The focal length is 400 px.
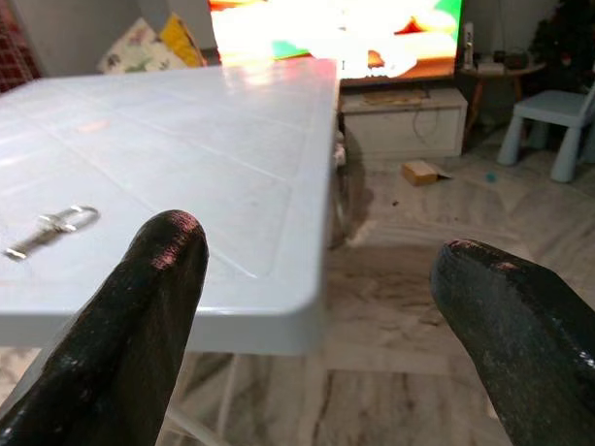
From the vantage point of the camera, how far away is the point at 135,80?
0.921m

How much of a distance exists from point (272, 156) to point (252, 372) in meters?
0.756

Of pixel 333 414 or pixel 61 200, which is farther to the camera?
pixel 333 414

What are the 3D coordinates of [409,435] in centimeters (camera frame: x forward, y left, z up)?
(86.3, -24.5, -46.8)

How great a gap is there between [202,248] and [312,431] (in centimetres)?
92.8

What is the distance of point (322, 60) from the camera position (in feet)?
2.866

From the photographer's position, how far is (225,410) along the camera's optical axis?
3.157 ft

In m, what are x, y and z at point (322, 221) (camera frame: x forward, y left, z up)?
(0.331, -0.021, 0.001)

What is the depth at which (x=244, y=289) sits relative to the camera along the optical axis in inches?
10.75

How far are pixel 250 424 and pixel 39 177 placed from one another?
2.359 ft

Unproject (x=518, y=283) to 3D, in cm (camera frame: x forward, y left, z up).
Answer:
(7.3, -4.1, -1.1)

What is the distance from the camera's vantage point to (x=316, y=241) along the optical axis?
30.7 centimetres

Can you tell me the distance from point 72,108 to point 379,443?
0.960 metres

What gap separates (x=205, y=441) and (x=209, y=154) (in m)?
0.562

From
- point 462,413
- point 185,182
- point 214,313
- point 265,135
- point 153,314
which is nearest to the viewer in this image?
point 153,314

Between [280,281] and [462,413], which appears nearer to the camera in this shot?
[280,281]

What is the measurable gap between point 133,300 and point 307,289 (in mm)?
205

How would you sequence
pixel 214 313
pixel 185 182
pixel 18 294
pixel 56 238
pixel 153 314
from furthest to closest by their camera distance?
pixel 185 182 → pixel 56 238 → pixel 18 294 → pixel 214 313 → pixel 153 314

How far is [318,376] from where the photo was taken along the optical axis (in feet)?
3.311

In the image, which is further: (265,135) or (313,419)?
(313,419)

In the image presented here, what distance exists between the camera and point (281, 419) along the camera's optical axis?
0.929 metres

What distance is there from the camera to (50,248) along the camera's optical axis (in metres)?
0.348

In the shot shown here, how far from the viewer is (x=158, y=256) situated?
0.077 meters
